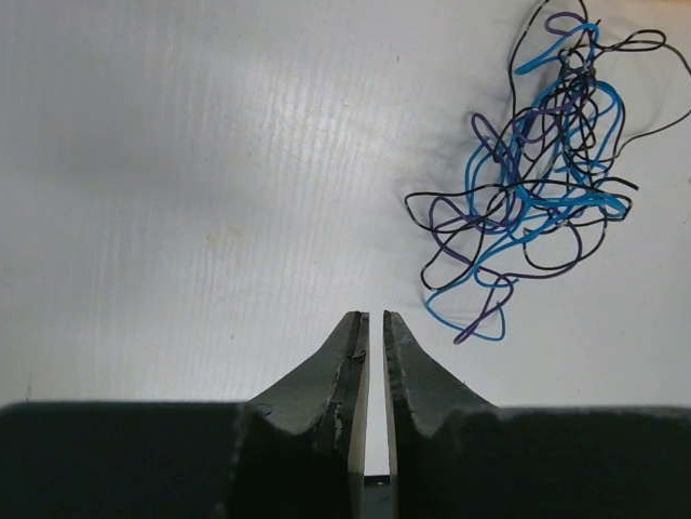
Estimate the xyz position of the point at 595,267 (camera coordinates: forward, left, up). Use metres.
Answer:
(0.284, -0.158, -0.005)

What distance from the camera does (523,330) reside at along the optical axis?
0.28m

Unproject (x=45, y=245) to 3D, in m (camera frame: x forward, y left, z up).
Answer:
(0.193, 0.118, 0.005)

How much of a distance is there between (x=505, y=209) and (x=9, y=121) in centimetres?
22.0

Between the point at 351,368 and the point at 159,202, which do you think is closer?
the point at 351,368

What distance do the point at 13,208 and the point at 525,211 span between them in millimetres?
232

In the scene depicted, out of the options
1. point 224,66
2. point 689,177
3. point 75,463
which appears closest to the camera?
point 75,463

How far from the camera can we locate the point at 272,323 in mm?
234

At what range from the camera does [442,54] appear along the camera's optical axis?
20.8 cm

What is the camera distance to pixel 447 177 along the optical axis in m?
0.23

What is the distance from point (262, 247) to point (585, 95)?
0.590 feet

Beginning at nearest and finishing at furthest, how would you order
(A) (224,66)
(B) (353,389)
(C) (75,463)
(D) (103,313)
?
(C) (75,463) < (B) (353,389) < (A) (224,66) < (D) (103,313)

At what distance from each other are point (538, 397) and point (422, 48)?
23.7cm

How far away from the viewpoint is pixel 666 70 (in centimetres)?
24.6

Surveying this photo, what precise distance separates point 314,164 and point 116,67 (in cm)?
8.3

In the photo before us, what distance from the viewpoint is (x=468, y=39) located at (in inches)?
8.24

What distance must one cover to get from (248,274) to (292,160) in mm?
56

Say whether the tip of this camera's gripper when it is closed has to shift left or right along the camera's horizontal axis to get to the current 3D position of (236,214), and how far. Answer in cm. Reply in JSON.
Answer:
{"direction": "left", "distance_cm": 5.7}

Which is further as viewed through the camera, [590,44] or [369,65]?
[590,44]

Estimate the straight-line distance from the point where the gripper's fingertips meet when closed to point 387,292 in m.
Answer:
0.10

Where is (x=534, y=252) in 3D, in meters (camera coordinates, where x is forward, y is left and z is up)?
(0.265, -0.110, 0.004)

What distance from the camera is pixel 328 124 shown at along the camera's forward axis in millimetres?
206

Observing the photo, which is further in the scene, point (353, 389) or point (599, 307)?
point (599, 307)

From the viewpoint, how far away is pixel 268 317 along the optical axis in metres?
0.23

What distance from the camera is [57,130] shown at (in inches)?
7.08

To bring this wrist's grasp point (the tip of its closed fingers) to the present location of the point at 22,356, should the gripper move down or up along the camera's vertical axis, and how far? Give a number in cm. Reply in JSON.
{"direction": "down", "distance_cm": 2.1}

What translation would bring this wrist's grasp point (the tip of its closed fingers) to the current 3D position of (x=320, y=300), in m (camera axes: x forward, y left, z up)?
(0.088, 0.022, 0.000)
